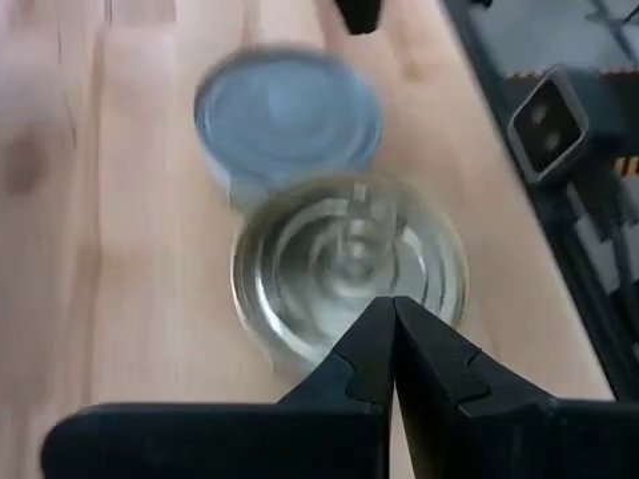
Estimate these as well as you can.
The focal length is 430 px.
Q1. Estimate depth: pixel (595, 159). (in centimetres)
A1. 19.5 centimetres

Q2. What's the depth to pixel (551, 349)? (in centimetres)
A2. 19.2 centimetres

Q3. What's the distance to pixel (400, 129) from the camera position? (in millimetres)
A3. 244 millimetres

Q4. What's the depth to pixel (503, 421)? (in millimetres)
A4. 43 millimetres

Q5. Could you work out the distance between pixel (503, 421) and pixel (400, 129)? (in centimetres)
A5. 21.9 centimetres

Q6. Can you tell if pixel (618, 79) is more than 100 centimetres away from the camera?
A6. Yes

